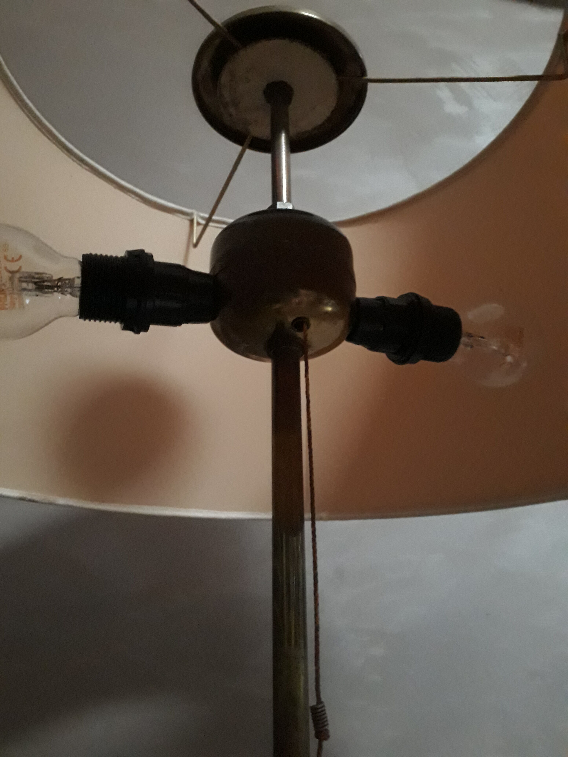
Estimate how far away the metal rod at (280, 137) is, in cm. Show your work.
Edges: (279, 81), (279, 208)
Actual size ~ 6.6 cm
Size in pixels = 208 - 81 = 127 px
Focal length ~ 590 px
Distance = focal length * actual size / size in pixels = 590 * 6.6 / 127 = 30.7 cm
